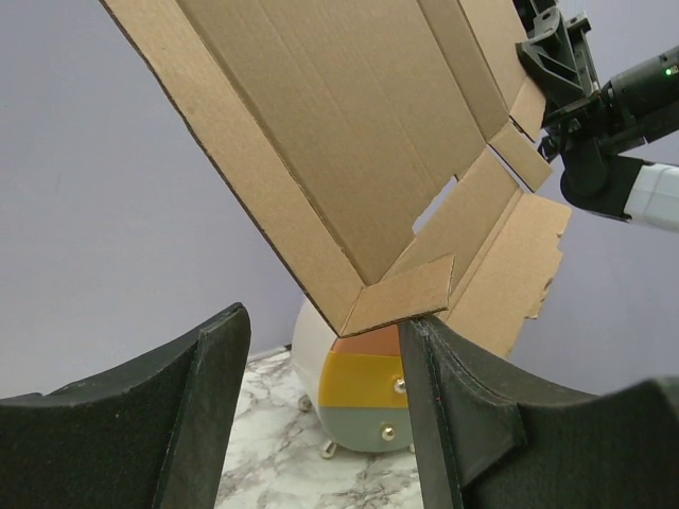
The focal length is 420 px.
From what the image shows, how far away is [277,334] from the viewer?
0.969 m

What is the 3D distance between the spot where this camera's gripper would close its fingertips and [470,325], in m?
0.065

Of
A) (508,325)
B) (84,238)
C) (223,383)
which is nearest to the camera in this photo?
(223,383)

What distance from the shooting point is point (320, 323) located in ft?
2.046

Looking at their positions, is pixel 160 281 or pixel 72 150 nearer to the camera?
pixel 72 150

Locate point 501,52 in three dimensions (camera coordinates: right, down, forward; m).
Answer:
(0.102, -0.135, 0.268)

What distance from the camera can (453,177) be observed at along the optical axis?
0.209 meters

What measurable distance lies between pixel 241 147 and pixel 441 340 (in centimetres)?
8.3

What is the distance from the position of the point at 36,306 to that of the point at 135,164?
233mm

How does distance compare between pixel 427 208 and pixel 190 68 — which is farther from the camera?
pixel 427 208

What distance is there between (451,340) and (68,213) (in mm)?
599

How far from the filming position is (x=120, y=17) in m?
0.110

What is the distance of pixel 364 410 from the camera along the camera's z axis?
0.589m

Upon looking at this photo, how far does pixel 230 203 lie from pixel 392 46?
2.023 ft

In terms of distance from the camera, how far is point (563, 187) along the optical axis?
1.383 feet

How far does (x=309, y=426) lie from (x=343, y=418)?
12.7 centimetres

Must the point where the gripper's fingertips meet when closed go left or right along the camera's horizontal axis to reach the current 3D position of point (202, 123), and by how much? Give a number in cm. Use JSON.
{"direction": "left", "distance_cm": 3.4}

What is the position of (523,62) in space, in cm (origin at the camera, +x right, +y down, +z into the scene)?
(13.4, -14.7, 30.5)

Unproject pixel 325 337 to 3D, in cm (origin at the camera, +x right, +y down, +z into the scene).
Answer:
(-2.6, 11.0, 58.9)

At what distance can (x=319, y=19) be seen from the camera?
6.46 inches

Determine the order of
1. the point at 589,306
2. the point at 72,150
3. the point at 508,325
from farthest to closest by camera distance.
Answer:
the point at 589,306, the point at 72,150, the point at 508,325

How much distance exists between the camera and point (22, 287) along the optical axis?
528 millimetres

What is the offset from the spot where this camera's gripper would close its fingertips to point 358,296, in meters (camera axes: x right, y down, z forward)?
(0.013, -0.005, 0.003)

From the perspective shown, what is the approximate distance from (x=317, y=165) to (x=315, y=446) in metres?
0.580

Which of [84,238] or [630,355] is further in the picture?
[630,355]

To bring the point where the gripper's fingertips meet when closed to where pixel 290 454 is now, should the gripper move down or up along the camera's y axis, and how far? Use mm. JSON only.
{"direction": "down", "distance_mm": 265}

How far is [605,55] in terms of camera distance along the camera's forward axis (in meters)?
0.662
